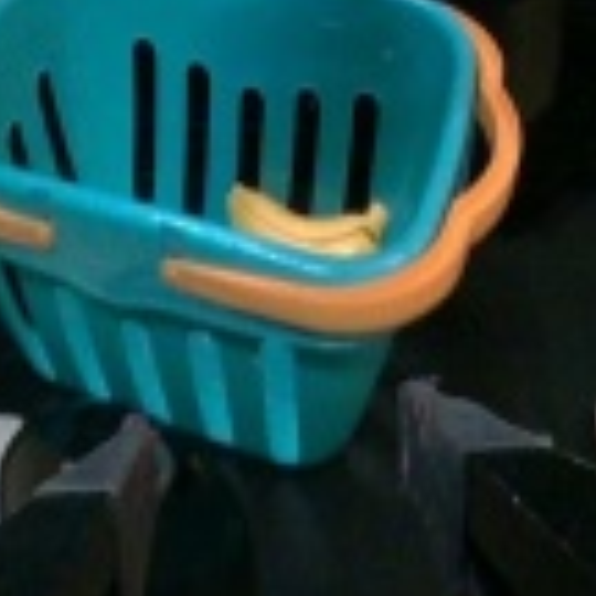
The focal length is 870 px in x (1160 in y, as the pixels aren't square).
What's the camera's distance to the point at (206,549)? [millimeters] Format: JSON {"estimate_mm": 378}
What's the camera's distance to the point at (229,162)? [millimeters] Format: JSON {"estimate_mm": 549}
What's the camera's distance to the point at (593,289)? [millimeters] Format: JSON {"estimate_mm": 512}
